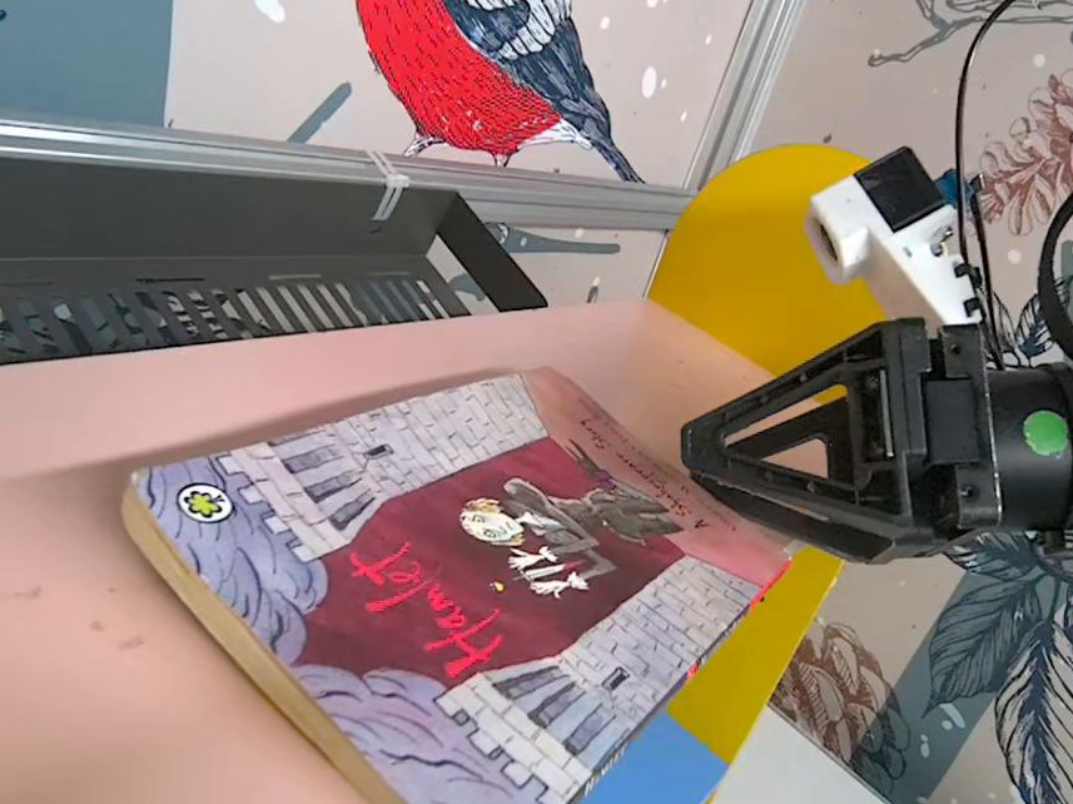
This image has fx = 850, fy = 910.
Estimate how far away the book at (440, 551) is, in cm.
24.3
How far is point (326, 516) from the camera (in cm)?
23.2
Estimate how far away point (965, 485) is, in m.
0.271
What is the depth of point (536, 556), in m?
0.264
